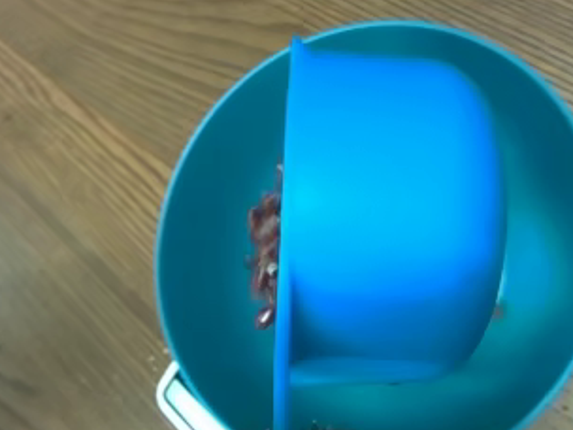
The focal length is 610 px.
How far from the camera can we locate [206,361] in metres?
0.246

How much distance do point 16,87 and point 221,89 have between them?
0.180 metres

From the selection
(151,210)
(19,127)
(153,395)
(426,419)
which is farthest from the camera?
(19,127)

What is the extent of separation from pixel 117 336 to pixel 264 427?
175 mm

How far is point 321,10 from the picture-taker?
371mm

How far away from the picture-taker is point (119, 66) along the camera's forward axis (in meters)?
0.426

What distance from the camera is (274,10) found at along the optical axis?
1.262ft

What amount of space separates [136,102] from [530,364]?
300 millimetres

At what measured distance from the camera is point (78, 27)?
452mm

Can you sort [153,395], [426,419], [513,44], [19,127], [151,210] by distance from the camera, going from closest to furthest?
[426,419] < [513,44] < [153,395] < [151,210] < [19,127]

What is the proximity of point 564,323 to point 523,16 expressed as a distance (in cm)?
18.5

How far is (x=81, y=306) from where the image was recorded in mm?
391

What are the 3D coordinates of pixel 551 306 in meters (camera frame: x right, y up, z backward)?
(0.098, -0.034, -0.221)

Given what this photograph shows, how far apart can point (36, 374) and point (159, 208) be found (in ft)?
0.445

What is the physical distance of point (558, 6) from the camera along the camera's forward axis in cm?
31.2

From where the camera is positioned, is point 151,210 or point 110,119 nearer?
point 151,210

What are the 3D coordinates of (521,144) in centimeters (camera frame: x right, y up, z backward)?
(8.9, 2.7, -23.1)

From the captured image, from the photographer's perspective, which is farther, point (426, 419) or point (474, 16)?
point (474, 16)

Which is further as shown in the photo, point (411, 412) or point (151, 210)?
point (151, 210)

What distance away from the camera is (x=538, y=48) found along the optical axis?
31.1 cm

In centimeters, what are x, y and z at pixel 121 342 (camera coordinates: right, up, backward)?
(-10.1, -7.8, -37.2)

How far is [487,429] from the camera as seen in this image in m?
0.198
